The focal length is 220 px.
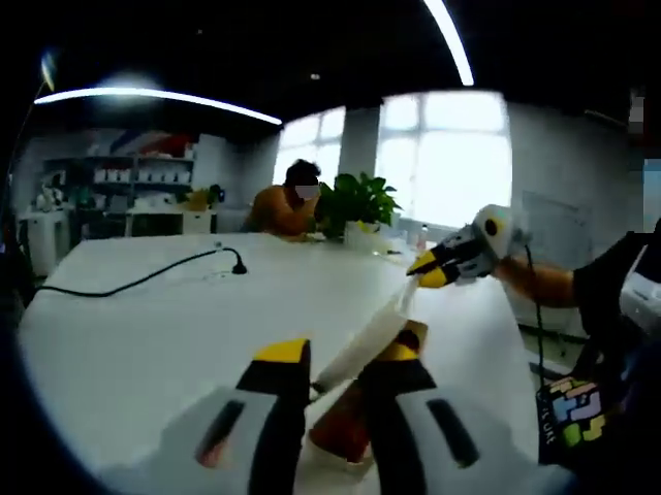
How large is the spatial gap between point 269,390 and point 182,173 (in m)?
4.984

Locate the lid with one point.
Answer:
(364, 340)

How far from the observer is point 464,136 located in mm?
1956

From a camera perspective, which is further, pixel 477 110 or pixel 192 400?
pixel 477 110

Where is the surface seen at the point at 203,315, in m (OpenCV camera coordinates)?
(-0.194, 0.102, 0.262)

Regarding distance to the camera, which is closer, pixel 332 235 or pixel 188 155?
pixel 332 235

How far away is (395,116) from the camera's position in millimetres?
2497

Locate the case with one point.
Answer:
[346, 438]

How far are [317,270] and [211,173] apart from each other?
4.751 metres

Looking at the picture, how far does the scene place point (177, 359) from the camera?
0.159 metres

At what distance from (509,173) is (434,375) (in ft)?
8.075

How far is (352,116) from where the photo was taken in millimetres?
2856

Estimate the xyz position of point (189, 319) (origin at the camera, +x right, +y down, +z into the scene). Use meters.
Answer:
(-0.207, 0.104, 0.240)

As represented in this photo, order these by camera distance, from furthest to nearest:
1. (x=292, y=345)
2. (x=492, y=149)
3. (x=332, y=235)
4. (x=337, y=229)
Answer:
(x=492, y=149)
(x=332, y=235)
(x=337, y=229)
(x=292, y=345)

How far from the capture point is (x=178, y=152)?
3352 mm

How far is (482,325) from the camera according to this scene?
321mm

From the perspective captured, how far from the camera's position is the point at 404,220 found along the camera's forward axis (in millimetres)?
2524

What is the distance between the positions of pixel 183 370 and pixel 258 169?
507.2 centimetres

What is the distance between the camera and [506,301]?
1.470 ft
